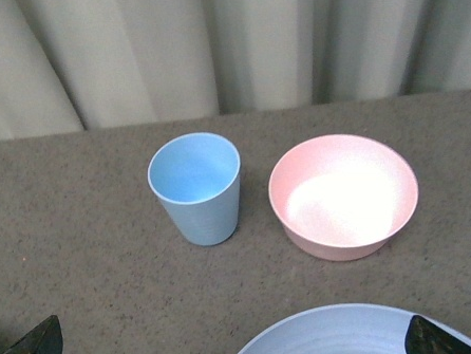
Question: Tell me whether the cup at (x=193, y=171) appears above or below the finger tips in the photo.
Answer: Above.

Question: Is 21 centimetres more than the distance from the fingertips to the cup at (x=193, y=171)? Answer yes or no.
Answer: No.

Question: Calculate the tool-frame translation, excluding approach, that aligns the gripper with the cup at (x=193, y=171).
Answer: Left: 0.6 centimetres / down: 7.5 centimetres.

